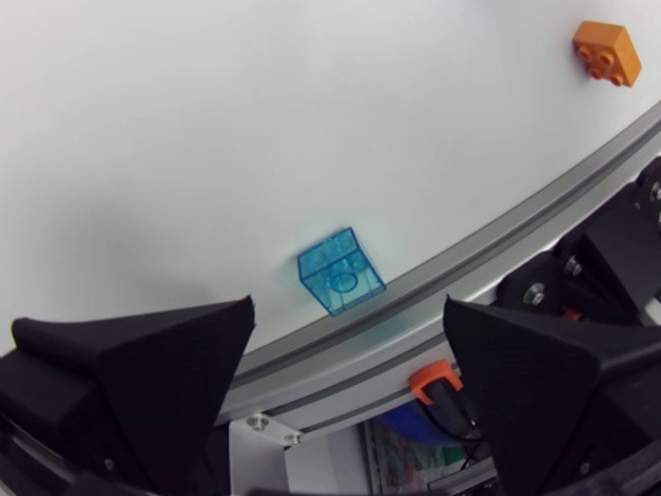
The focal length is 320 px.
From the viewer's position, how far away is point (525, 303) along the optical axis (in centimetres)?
14.8

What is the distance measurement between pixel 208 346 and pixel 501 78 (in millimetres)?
164

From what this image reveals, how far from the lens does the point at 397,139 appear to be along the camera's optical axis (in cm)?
13.9

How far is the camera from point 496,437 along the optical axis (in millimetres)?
71

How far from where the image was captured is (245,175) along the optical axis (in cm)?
13.8

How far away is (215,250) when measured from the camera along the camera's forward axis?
0.16m

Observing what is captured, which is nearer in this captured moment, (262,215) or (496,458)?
(496,458)

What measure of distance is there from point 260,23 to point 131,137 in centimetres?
7.5

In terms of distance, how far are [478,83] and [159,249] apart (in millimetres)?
180

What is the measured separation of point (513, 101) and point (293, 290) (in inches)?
6.21

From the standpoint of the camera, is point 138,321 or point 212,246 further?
point 212,246

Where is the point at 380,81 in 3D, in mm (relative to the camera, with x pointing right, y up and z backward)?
(21, 70, -122)

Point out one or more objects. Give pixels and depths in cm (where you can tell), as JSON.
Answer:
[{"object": "translucent blue brick", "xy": [341, 270], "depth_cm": 15.8}, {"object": "orange brick", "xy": [606, 51]}]

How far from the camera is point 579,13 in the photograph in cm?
10.2

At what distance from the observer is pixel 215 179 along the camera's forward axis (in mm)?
137

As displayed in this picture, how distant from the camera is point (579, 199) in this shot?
5.68 inches

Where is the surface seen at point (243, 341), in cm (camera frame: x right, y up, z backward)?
(-2.9, -3.1, -10.2)

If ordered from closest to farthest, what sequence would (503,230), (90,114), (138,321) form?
(138,321) → (90,114) → (503,230)
